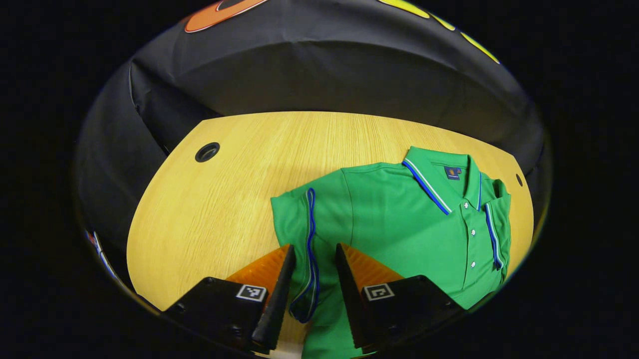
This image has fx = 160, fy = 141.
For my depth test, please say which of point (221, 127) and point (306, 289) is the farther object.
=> point (221, 127)
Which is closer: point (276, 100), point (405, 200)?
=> point (405, 200)
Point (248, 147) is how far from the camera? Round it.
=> 9 in
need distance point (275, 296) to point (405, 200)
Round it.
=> 6 in
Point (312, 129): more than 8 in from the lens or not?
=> yep
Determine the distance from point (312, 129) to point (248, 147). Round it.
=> 4 in
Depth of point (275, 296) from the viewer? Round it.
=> 3 in
